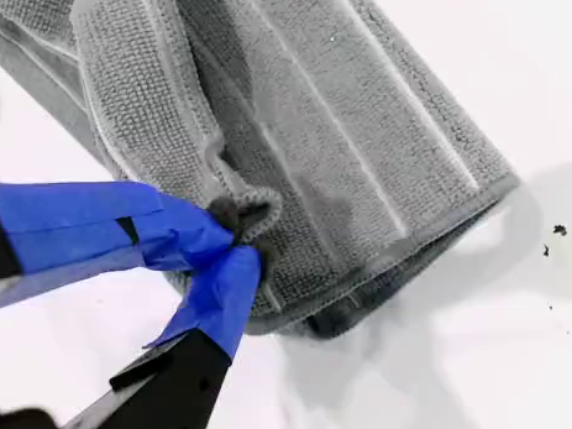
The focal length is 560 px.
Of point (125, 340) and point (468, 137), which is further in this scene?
point (125, 340)

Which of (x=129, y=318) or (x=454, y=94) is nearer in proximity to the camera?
(x=454, y=94)

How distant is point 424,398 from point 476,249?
6.4cm

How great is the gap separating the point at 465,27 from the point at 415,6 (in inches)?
0.69

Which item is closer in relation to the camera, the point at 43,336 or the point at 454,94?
the point at 454,94

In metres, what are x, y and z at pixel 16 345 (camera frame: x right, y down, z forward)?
(-0.156, 0.075, 0.331)

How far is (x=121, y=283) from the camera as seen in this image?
281 mm

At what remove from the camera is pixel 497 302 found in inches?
7.63

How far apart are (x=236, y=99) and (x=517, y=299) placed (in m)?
0.12

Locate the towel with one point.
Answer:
(302, 77)

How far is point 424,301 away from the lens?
20.6cm

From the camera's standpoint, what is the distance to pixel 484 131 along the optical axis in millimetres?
178

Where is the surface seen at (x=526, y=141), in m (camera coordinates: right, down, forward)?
(0.076, -0.023, 0.174)

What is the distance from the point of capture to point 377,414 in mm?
227

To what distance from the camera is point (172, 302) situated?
268mm

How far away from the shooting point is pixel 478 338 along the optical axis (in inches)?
7.88

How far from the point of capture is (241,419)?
0.26 metres

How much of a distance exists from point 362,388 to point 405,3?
147 mm
